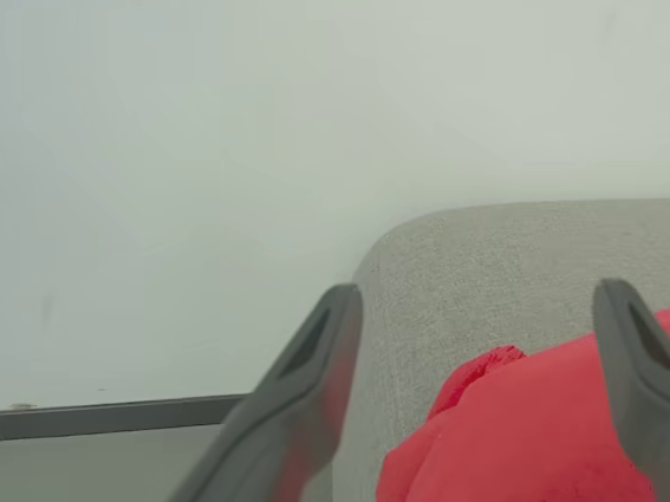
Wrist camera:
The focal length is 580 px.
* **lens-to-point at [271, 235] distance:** 23.4 inches
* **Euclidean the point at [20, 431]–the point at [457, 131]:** 22.8 inches
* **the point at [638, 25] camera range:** 17.2 inches
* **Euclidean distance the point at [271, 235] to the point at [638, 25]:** 15.0 inches
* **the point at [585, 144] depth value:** 20.0 inches
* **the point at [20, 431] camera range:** 27.6 inches
